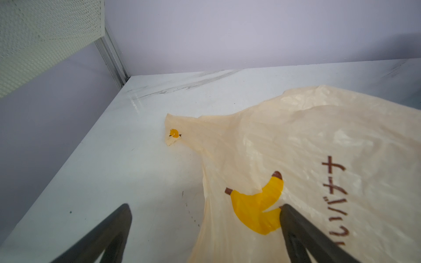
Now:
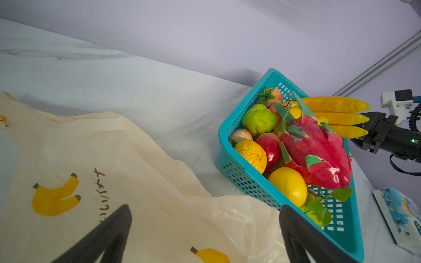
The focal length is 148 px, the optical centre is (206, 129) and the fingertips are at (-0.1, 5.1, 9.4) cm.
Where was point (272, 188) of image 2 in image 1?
out of view
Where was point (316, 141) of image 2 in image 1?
out of view
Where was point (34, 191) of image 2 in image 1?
[228, 197]
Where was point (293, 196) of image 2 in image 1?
out of view
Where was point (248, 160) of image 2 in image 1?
out of view
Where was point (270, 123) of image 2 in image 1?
out of view
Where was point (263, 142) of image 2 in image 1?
out of view
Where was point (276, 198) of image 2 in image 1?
out of view
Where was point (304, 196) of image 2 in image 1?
out of view
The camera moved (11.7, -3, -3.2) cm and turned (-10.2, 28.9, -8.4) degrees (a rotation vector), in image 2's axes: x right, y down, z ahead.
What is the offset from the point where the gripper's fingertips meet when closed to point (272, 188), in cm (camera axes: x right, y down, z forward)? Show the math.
In image 1: out of view, so can't triangulate
Depth by eye ≈ 22.0 cm
Right of the camera ≈ 9.7 cm
Down from the camera ≈ 8.2 cm
Offset = (right, down, depth) − fingertips = (9.7, 8.2, 22.0) − (-0.1, 5.1, 9.4) = (9.8, 3.1, 12.6) cm
Between the fingers? no
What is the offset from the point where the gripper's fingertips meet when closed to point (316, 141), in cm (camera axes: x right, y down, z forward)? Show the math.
In image 1: out of view, so can't triangulate
Depth by eye ≈ 26.0 cm
Right of the camera = (x − centre x) × depth ÷ focal length = (316 − 206) × 26.0 ÷ 148 = 19.3 cm
Down from the camera = (y − centre y) × depth ÷ focal length = (141 − 129) × 26.0 ÷ 148 = 2.1 cm
Offset = (right, down, depth) − fingertips = (19.3, 2.1, 26.0) − (-0.1, 5.1, 9.4) = (19.4, -3.0, 16.6) cm
Between the fingers? no
